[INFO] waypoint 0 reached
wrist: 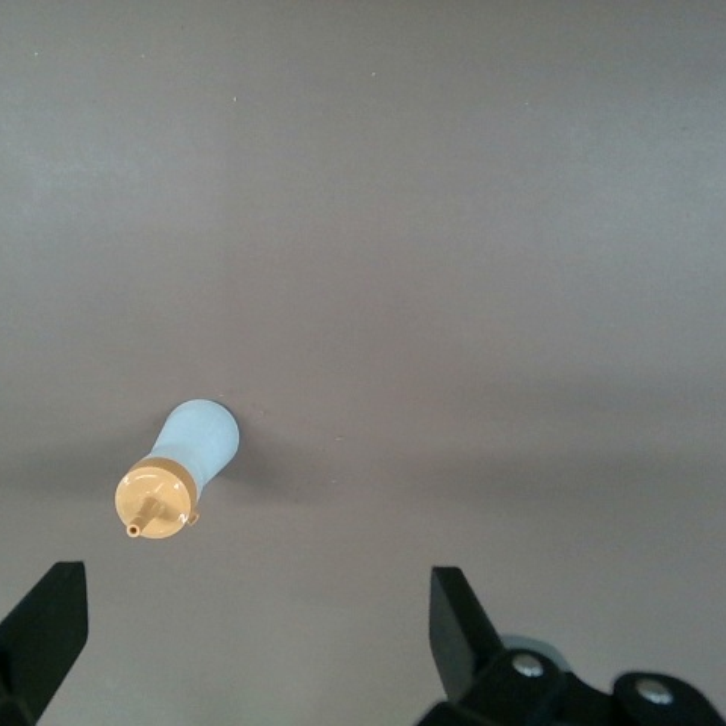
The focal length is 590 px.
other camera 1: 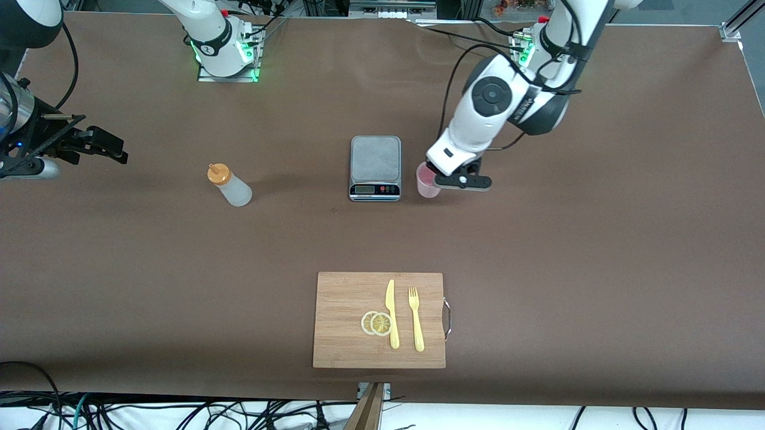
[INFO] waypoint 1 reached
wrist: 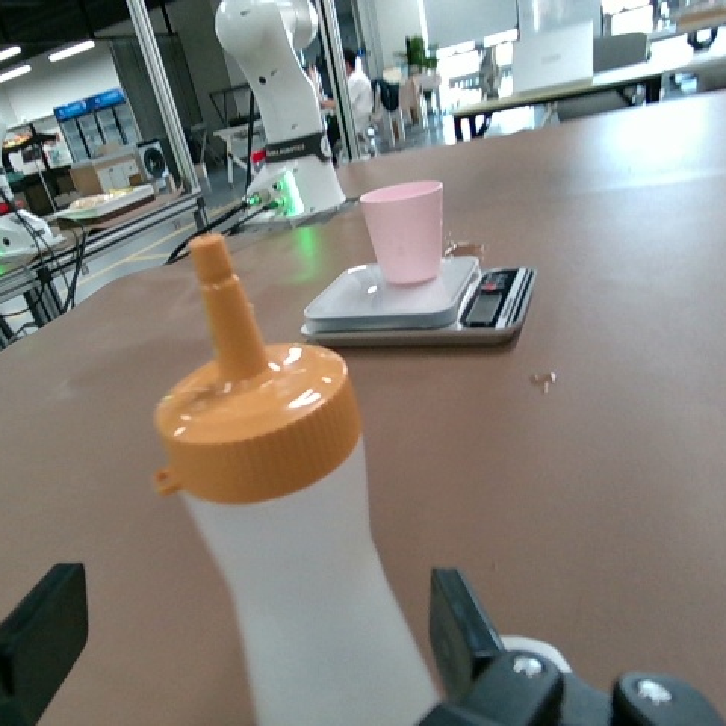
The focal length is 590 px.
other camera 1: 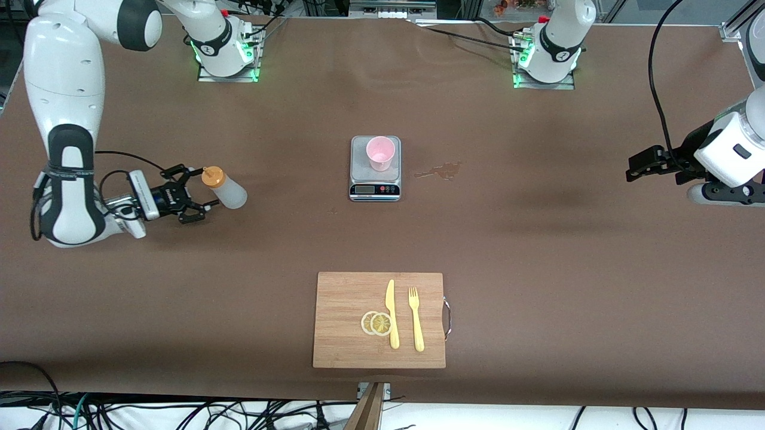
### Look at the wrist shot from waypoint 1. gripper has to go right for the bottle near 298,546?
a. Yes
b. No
a

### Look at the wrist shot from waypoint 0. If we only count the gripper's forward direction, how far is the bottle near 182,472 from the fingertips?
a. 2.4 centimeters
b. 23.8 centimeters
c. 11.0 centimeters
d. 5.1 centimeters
b

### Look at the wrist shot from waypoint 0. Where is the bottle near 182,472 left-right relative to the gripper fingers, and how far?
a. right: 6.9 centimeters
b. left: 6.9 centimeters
b

